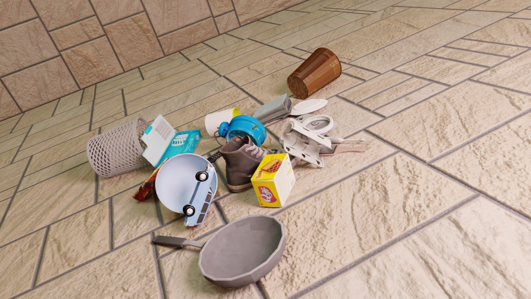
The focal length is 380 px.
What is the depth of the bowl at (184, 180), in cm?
96.5
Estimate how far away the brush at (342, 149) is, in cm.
99.2
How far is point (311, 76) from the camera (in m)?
1.302
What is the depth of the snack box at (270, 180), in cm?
89.2
